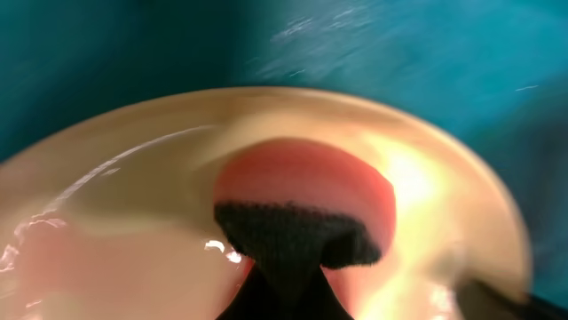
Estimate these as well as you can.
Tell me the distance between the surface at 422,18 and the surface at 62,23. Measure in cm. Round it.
9
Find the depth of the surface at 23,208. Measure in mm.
82
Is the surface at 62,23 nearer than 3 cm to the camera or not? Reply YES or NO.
NO
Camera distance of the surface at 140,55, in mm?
72
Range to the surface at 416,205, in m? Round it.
0.10
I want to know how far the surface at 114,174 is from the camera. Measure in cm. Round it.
8
